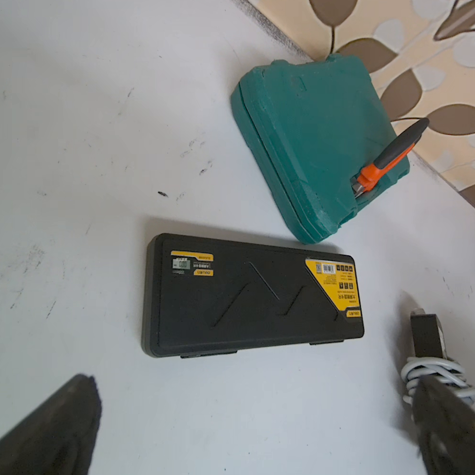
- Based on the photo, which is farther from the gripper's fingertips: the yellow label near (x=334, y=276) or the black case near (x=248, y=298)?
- the yellow label
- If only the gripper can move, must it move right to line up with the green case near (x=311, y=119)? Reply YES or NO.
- YES
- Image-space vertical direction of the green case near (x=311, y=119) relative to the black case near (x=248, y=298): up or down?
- up
